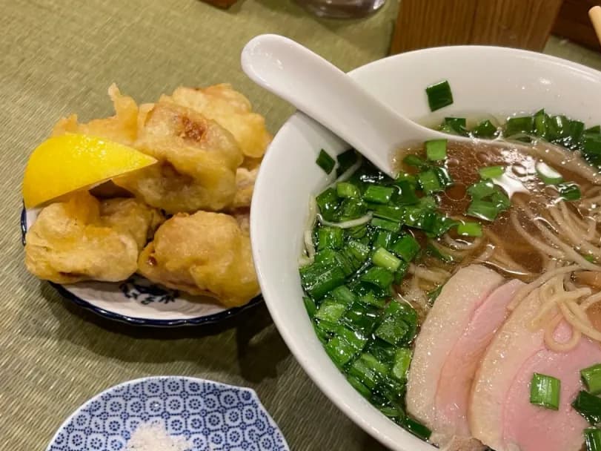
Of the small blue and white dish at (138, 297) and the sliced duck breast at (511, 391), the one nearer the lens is the sliced duck breast.
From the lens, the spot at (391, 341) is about 361 millimetres away.
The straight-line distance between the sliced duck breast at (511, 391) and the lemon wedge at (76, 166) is 219 millimetres.
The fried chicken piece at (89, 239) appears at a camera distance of 406 millimetres.
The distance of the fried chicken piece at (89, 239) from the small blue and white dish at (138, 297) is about 36 millimetres.
